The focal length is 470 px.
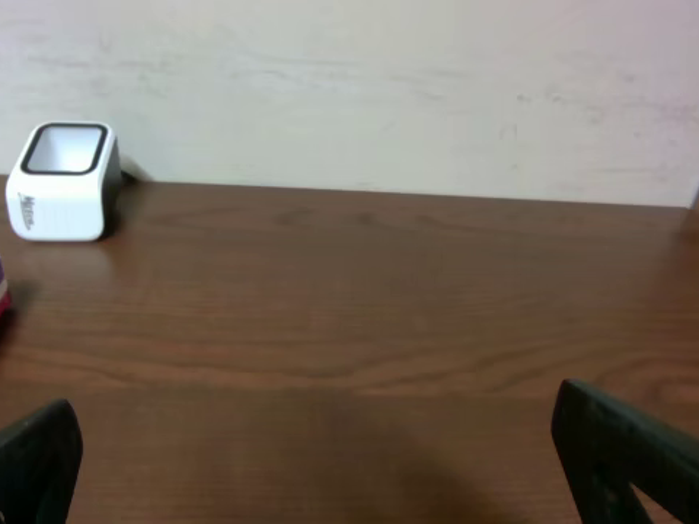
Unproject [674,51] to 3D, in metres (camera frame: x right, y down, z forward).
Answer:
(0.371, -0.242, 0.576)

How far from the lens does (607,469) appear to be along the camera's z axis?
85 mm

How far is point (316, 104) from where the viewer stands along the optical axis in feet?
1.834

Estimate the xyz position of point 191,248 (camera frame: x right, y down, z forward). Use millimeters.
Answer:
(-158, -14, 460)

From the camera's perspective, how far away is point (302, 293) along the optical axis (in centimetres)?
41.6

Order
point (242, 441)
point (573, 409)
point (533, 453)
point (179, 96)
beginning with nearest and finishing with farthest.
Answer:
point (573, 409) < point (242, 441) < point (533, 453) < point (179, 96)

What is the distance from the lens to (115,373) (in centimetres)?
31.0

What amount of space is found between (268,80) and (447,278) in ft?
0.994

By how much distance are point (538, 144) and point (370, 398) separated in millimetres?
439

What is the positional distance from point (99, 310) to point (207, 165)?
27.4 centimetres

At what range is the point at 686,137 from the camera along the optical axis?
63.3 cm

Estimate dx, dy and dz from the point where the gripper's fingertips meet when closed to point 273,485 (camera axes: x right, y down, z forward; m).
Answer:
(-0.033, 0.090, 0.164)

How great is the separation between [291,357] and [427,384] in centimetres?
9.8

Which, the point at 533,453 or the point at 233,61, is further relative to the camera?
the point at 233,61

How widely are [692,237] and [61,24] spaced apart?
76.7 cm

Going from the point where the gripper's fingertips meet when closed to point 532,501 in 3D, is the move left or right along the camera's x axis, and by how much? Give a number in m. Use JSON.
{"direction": "right", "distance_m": 0.110}

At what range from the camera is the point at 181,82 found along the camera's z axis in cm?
52.8

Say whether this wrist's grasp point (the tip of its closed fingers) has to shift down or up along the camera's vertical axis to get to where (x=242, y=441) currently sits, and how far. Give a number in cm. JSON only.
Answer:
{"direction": "down", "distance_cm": 7.4}

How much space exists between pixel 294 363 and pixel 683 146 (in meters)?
0.592

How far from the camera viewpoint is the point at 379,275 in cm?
45.3

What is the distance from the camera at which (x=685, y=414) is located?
0.346m

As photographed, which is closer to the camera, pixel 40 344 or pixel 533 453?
pixel 533 453

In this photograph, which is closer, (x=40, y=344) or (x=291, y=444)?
(x=291, y=444)

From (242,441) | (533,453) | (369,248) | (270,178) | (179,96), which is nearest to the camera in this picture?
(242,441)

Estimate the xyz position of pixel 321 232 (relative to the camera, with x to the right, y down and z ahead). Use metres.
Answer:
(-0.032, -0.033, 0.515)

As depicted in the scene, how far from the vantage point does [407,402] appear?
12.71 inches

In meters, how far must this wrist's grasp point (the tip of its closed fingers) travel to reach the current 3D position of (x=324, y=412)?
0.221
